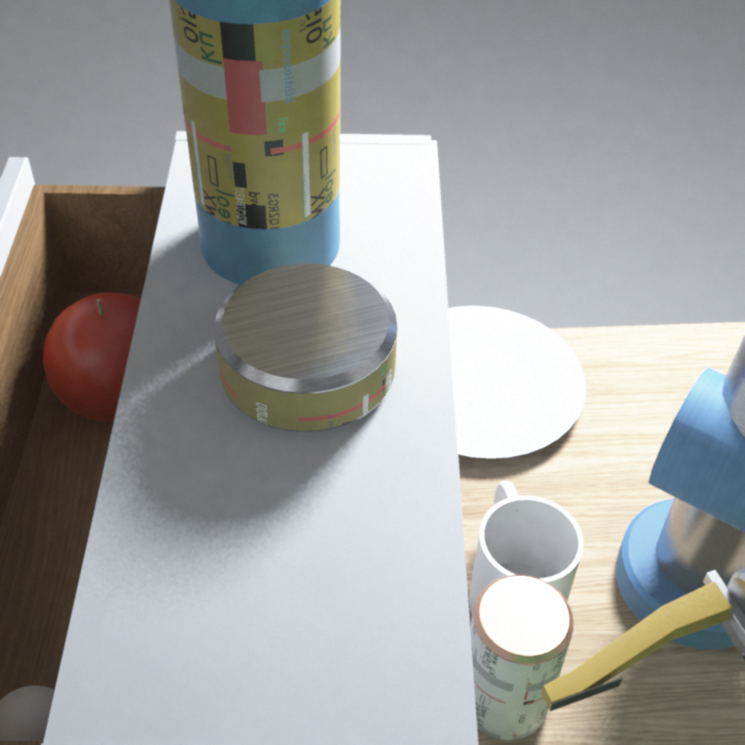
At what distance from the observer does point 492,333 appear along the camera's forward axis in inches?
40.45

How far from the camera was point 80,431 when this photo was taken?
63.0 cm

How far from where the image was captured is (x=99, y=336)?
0.588 m

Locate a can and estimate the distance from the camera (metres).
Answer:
(306,346), 0.475 metres

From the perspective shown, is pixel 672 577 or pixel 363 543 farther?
pixel 672 577

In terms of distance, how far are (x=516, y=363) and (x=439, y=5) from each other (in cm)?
200.0

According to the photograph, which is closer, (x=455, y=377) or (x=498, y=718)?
(x=498, y=718)

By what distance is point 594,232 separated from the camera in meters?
2.139

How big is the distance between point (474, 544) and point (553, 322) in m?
1.138

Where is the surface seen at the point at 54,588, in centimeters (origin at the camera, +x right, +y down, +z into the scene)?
(-16.8, 11.4, 55.7)

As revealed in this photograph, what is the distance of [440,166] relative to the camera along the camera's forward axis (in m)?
2.283

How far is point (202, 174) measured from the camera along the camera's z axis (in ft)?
1.687

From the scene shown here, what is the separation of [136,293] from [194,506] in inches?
11.52

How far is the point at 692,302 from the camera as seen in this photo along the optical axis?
2.004m

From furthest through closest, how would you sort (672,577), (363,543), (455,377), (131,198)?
(455,377) → (672,577) → (131,198) → (363,543)

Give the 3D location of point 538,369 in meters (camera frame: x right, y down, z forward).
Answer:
(0.157, -0.003, 1.001)

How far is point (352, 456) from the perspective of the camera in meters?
0.477

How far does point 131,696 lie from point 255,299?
0.188 metres
